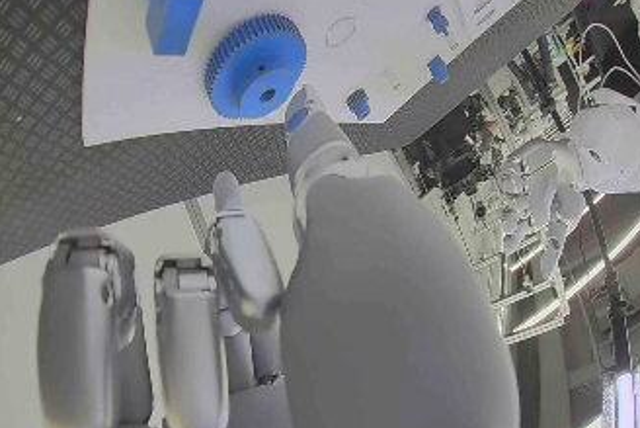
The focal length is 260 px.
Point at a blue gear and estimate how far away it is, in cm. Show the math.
Position in the image: (252, 71)
Opposite edges: (216, 108), (296, 28)
Size in pixels = √((296 − 216)² + (108 − 28)²) = 113 px
Actual size ≈ 5.6 cm
Depth = focal length × actual size ÷ size in pixels = 260 × 5.6 ÷ 113 = 12.9 cm
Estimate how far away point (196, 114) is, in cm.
15.7
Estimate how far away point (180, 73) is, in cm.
12.0
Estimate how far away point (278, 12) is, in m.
0.121
